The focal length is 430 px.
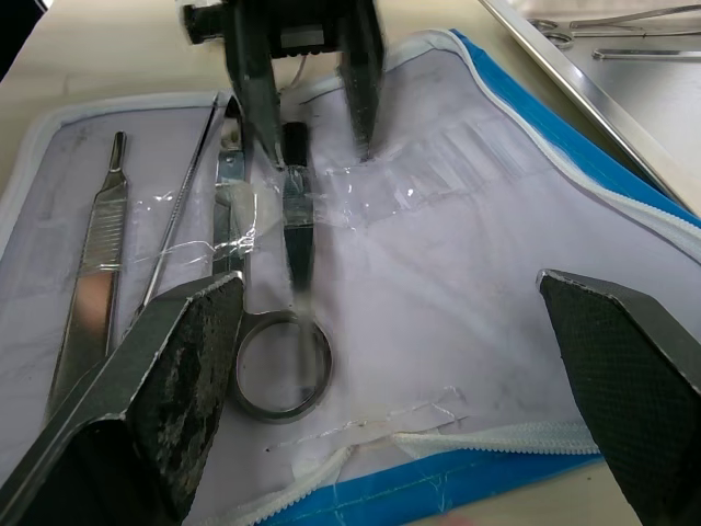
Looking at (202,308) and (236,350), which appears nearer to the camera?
(202,308)

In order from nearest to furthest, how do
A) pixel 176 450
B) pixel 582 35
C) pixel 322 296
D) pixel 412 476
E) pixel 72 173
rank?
1. pixel 176 450
2. pixel 412 476
3. pixel 322 296
4. pixel 72 173
5. pixel 582 35

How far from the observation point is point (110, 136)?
6.13 inches

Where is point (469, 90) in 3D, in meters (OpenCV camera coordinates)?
(0.044, -0.061, 0.157)

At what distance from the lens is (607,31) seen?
0.206 metres

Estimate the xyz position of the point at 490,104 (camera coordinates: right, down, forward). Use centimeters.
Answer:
(4.9, -5.4, 15.1)

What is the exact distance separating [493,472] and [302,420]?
0.040 meters

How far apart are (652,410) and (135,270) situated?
11.9 centimetres

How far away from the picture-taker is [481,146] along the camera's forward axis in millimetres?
138

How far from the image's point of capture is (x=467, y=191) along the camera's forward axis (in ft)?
0.414

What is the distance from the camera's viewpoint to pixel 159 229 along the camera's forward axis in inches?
4.97

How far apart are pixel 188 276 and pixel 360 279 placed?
46 millimetres

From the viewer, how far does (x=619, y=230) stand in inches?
4.39

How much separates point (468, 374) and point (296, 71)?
14.2cm

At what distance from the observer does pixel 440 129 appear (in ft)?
0.479

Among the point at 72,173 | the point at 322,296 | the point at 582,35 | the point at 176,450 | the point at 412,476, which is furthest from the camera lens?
the point at 582,35

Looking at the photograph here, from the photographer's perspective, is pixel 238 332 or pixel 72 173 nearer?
pixel 238 332

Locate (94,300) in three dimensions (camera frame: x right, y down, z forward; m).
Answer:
(-0.065, 0.011, 0.108)

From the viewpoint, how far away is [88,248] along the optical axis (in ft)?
0.393

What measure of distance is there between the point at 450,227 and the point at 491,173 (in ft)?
0.083

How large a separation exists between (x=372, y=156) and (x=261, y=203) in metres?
0.040

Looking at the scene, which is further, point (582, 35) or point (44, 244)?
point (582, 35)

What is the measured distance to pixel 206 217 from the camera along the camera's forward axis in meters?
0.128
